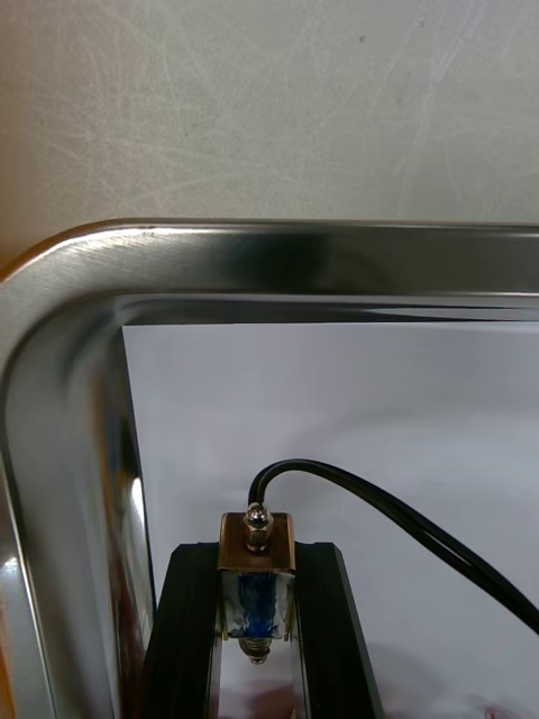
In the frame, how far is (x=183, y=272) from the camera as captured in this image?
0.07 m

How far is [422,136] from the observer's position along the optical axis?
9.6 cm

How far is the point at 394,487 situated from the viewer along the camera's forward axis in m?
0.12

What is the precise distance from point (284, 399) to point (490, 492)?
63mm

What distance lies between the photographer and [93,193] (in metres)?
0.10

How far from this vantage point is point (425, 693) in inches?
5.63

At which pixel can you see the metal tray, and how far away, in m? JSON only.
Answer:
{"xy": [280, 253], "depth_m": 0.073}

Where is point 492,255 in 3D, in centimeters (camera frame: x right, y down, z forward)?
(3.9, -1.5, 7.3)

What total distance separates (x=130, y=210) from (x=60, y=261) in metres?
0.03

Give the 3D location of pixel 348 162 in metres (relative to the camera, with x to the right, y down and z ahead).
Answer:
(0.020, -0.041, 0.097)

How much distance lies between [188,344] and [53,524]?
5.0 cm

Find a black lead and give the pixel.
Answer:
(394, 512)

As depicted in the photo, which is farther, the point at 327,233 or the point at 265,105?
the point at 265,105

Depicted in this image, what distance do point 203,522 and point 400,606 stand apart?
0.07 meters

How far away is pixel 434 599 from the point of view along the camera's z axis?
0.429 feet

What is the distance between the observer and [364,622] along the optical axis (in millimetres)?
134

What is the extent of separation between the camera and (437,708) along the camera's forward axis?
0.476 feet

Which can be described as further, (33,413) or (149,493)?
(149,493)
